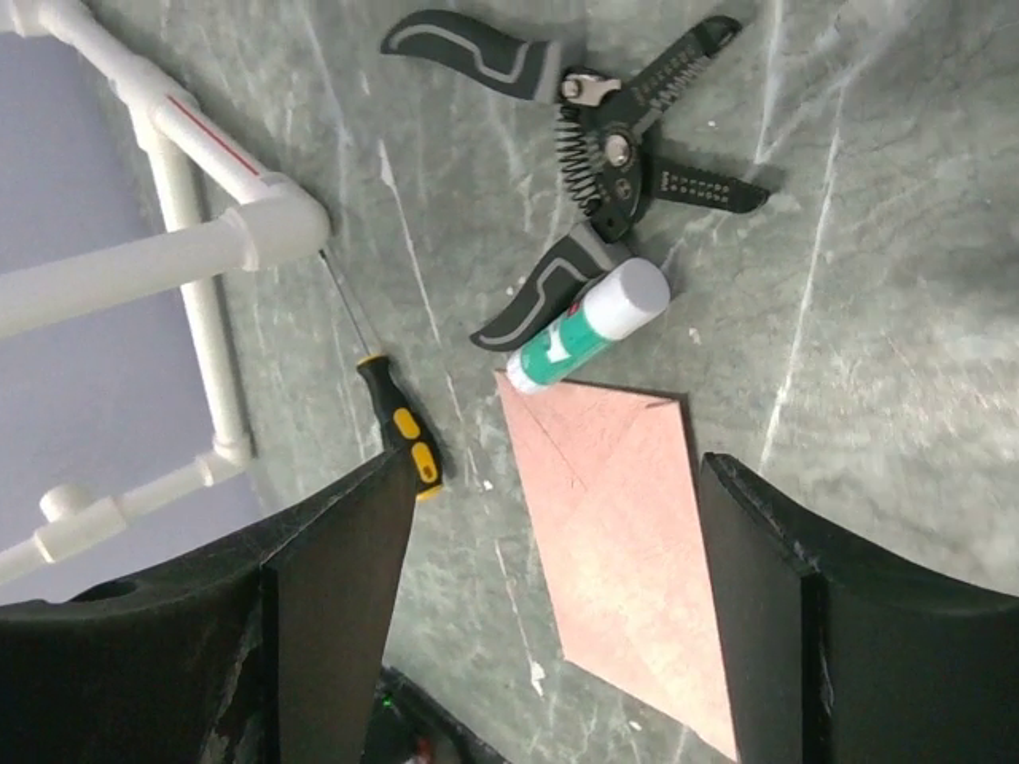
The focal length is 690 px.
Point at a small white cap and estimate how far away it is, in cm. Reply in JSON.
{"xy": [626, 301], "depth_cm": 21.2}
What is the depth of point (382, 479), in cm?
12.8
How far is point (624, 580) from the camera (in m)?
0.300
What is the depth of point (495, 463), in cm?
35.1
